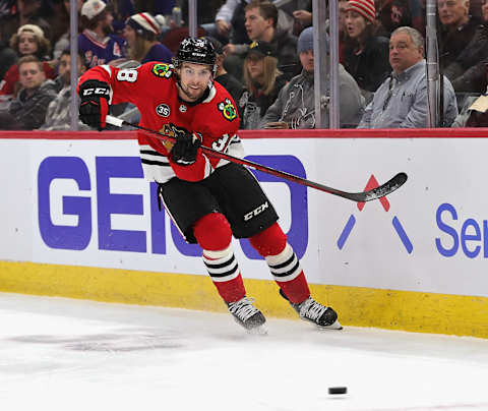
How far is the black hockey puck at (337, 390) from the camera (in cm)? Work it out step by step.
Endpoints: (328, 391), (347, 390)
Real span ≈ 6.0 cm
Apparent span = √((347 - 328)² + (391 - 390)²) = 19 px
Focal length ≈ 2230 px
Distance from the camera = focal length × real span / apparent span = 2230 × 6.0 / 19 = 704.2 cm
